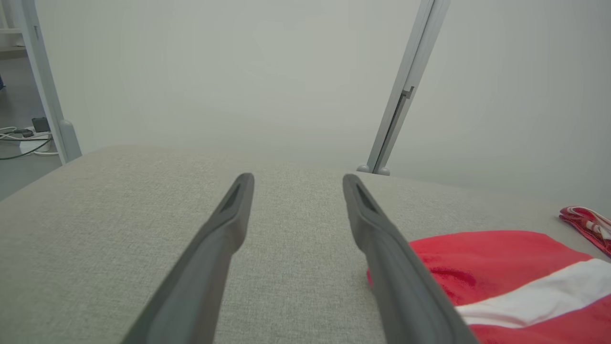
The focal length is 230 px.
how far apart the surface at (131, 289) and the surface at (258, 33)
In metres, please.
0.598
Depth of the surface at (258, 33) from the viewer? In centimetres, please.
59.7
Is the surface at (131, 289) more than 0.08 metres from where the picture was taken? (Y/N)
Y.
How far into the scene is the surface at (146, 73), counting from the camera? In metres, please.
0.645
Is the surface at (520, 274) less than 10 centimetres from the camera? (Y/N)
N.
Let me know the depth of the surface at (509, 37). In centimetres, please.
59.1
